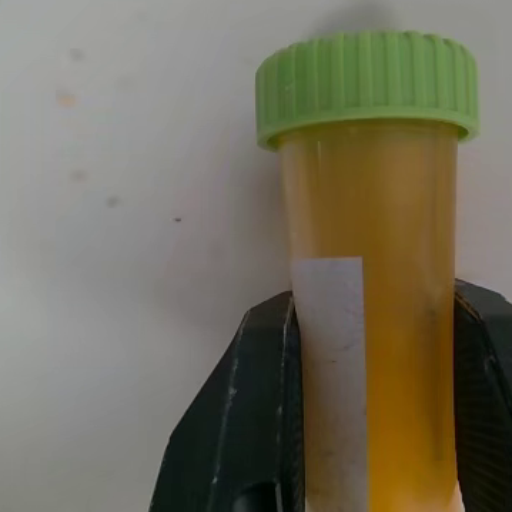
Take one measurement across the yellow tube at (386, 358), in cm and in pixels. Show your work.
Physical size ≈ 2.2 cm
Endpoints: (303, 359), (450, 358)
Size in the image = sqrt((450 - 303)^2 + (359 - 358)^2) = 147 px
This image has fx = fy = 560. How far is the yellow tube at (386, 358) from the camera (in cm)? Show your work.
Depth = focal length * physical size / size in the image = 560 * 2.2 / 147 = 8.4 cm
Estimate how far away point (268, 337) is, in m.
0.08
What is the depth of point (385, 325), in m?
0.08
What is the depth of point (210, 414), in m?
0.07
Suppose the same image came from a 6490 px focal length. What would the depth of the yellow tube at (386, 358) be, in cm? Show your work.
Depth = focal length * physical size / size in the image = 6490 * 2.2 / 147 = 97.1 cm
